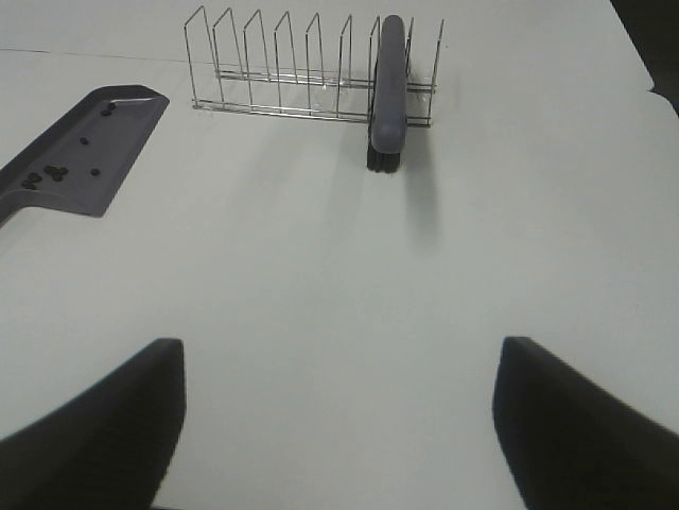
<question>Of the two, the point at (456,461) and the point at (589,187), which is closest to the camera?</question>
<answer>The point at (456,461), by the look of it.</answer>
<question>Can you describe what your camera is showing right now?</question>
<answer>A pale tabletop holds a wire rack with a dark grey brush in it and a dark dustpan with some small dark bits on it, with two blurry dark gripper fingers in the foreground.</answer>
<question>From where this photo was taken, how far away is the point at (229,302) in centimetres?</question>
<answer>It's roughly 44.8 cm from the lens.</answer>
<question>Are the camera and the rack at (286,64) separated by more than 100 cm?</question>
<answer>no</answer>
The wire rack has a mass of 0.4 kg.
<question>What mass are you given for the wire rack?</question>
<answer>0.4 kg</answer>
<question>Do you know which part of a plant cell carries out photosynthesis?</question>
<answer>The chloroplast</answer>
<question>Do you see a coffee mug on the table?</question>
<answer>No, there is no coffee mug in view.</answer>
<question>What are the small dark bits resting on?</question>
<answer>They are on the dark grey dustpan.</answer>
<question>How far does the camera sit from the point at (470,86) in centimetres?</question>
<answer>I'd say 71.3 cm.</answer>
